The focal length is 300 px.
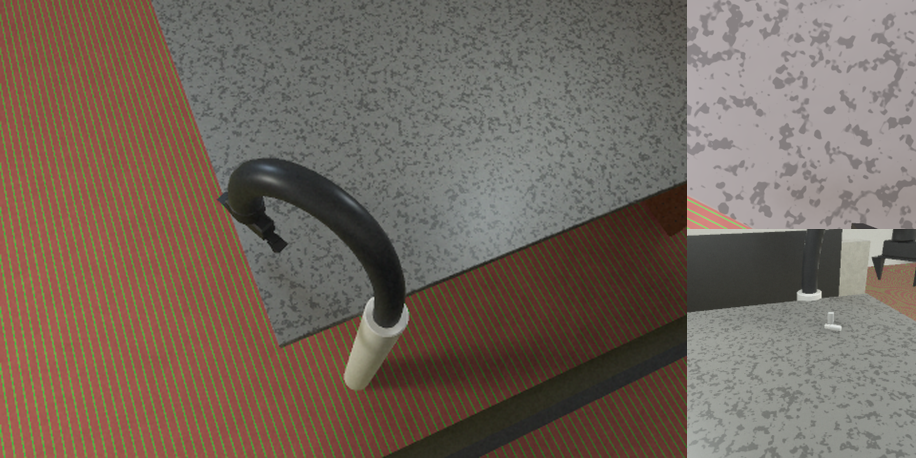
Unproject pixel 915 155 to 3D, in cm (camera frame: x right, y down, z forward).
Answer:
(8.6, 3.1, 23.9)

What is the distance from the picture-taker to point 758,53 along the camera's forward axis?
0.739ft

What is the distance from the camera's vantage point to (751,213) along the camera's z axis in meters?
0.224

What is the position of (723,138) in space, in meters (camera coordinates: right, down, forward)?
(-0.059, 0.018, 0.222)

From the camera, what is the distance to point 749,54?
224 millimetres

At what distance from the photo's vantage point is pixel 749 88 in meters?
0.224

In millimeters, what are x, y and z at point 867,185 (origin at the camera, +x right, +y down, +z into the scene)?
(50, 54, 235)

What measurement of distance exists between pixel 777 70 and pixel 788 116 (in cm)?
3.6

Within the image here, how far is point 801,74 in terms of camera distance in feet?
0.752

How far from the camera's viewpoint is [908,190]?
239mm

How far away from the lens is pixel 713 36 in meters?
0.221

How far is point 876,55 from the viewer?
9.29 inches

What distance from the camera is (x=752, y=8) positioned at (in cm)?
22.5

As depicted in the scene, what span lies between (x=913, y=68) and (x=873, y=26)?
4.4 cm
